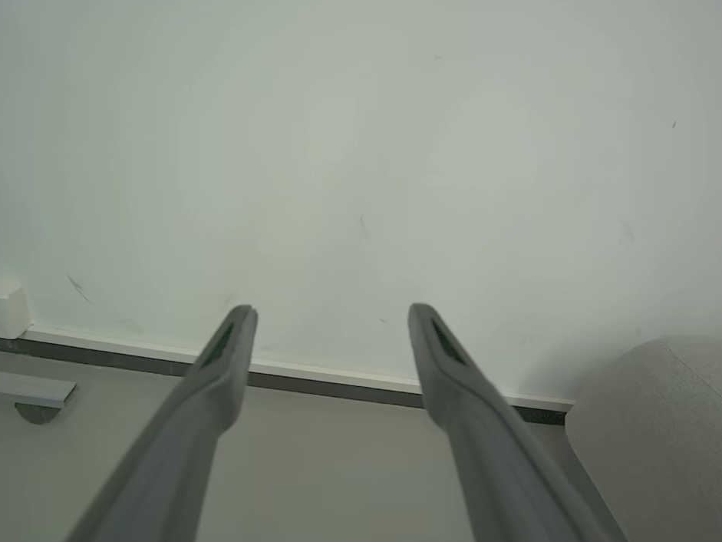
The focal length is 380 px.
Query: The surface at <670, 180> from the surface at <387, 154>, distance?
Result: 42.7 centimetres
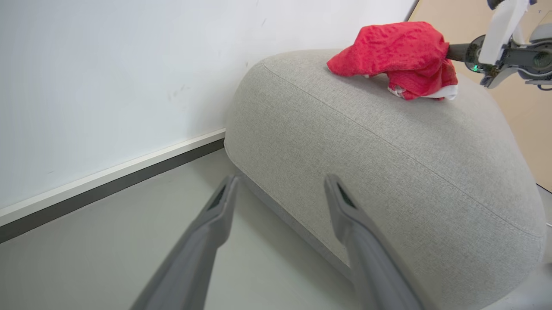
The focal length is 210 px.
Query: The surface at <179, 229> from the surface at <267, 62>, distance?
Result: 38.5 centimetres
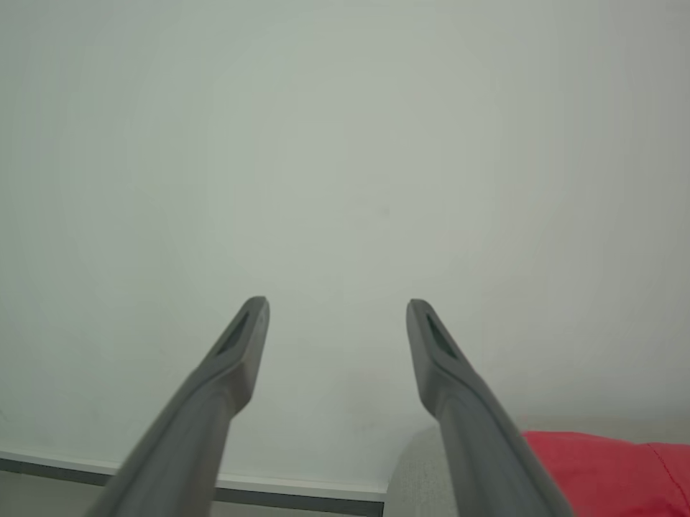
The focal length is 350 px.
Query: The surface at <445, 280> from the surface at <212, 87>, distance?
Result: 43.6 centimetres
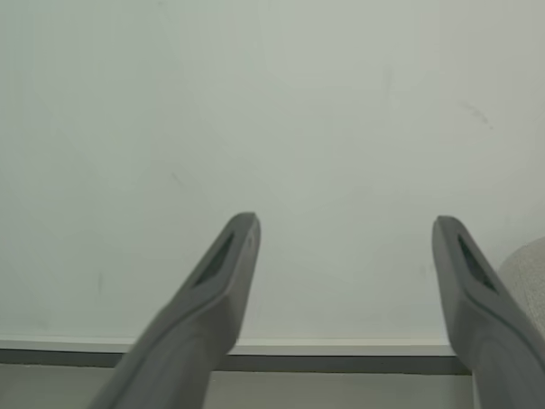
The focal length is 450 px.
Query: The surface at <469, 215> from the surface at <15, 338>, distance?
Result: 89.0 centimetres
